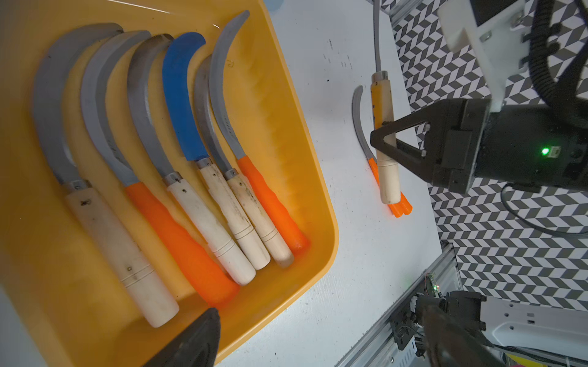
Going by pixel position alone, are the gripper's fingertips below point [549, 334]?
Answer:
no
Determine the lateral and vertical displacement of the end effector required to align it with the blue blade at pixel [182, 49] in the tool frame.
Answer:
14.2 cm left, then 11.9 cm up
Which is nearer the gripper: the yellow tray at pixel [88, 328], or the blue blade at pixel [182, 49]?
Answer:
the yellow tray
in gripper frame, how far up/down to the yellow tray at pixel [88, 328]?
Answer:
7.6 cm down
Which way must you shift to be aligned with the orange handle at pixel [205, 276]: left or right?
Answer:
left
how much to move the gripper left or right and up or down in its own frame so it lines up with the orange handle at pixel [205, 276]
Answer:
10.4 cm left, then 8.1 cm down
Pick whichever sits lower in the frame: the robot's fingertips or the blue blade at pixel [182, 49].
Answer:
the robot's fingertips
